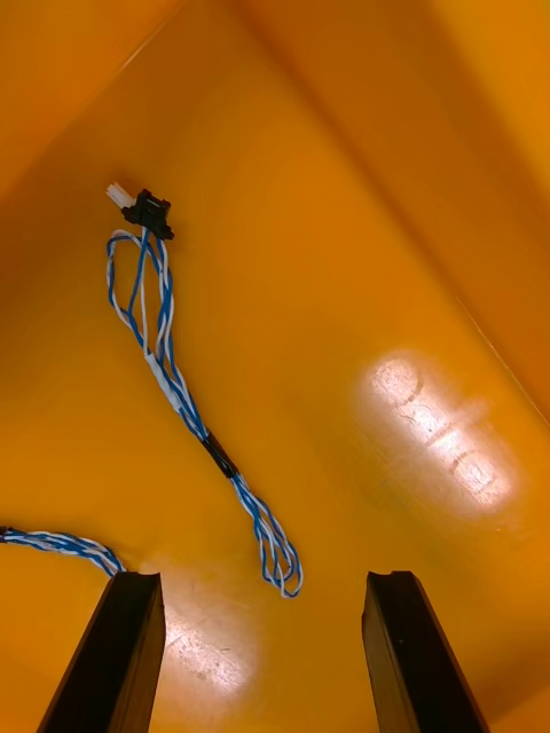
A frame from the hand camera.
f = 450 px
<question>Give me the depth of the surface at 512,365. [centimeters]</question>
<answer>Looks like 15.9 cm.</answer>
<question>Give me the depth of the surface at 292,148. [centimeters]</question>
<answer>Looks like 13.5 cm.</answer>
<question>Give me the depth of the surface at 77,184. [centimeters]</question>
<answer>Looks like 13.2 cm.</answer>
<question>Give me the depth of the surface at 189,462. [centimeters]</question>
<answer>Looks like 16.0 cm.</answer>
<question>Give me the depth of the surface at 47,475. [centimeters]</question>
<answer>Looks like 15.8 cm.</answer>
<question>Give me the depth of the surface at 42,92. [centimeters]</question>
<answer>Looks like 11.1 cm.</answer>
